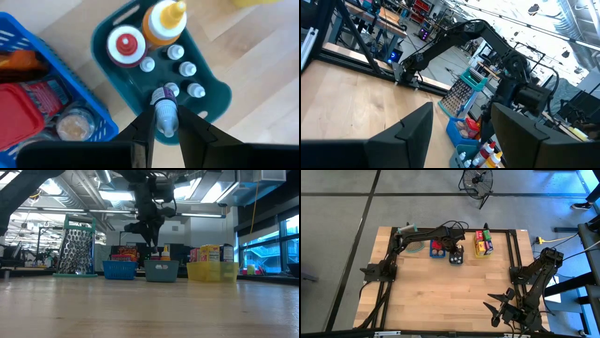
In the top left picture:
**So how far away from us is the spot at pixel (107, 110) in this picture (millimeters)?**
210

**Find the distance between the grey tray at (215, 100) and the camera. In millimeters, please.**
187

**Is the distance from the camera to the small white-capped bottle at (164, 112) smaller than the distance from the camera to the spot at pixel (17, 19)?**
yes

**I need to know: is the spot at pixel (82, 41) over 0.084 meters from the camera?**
yes

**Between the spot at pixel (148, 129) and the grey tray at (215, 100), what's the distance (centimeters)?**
14

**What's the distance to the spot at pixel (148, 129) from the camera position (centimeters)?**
7

